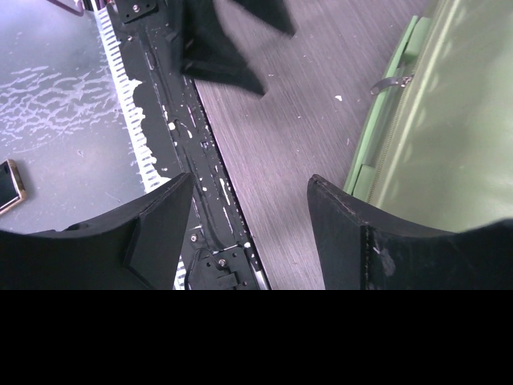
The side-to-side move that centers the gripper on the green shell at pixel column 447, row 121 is 5.1 inches to the right.
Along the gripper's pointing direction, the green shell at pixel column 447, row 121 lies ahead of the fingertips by 1.5 inches.
